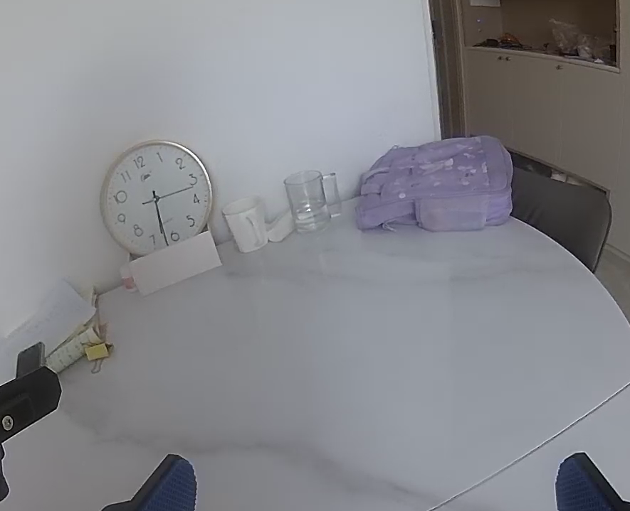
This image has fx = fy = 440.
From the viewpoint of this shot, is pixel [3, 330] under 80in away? Yes
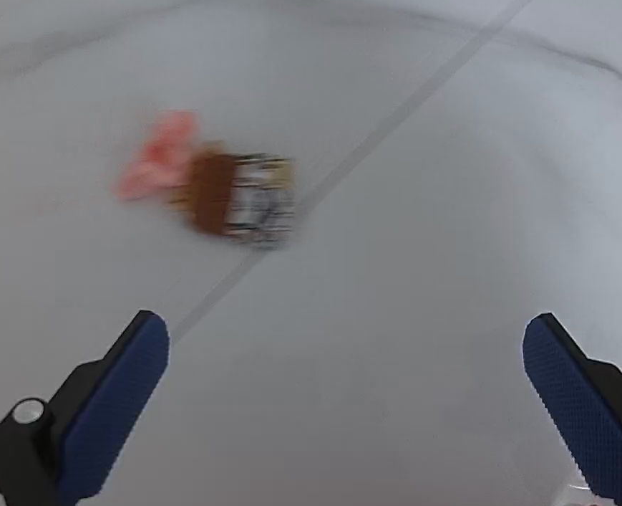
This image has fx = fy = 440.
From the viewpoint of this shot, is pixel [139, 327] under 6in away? Yes
